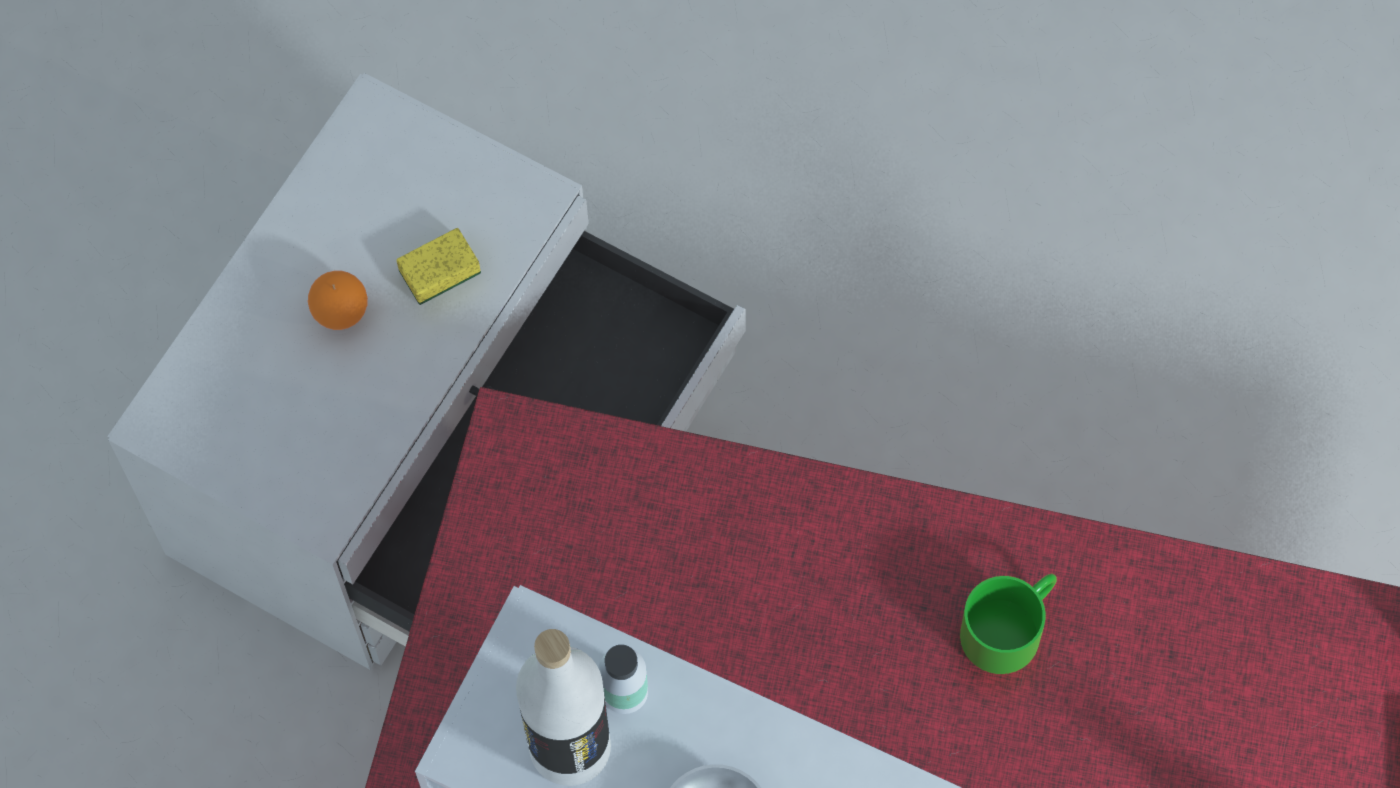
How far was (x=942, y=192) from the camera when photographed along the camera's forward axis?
4.341 metres

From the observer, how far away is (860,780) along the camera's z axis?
2914mm

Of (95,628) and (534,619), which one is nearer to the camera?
(534,619)

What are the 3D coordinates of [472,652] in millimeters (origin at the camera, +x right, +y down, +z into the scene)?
(-250, 284, 3464)

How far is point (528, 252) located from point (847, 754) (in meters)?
1.123

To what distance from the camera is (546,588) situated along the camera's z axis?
3491mm

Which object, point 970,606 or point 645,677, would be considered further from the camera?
point 970,606

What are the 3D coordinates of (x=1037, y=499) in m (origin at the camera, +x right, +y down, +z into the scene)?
(0.447, 0.140, 4.165)

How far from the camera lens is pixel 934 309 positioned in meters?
4.273

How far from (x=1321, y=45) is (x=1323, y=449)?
24.09 inches

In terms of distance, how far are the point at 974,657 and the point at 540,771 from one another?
69.0 cm

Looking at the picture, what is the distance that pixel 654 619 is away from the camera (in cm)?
347.6

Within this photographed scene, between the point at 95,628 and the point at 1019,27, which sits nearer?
the point at 95,628

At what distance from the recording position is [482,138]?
154.48 inches

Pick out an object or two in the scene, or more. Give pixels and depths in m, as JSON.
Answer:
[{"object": "bottle", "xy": [623, 679], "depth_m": 2.867}]

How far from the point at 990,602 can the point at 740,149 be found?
109.4cm

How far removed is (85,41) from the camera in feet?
14.597

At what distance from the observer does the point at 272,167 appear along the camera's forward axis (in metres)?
4.369
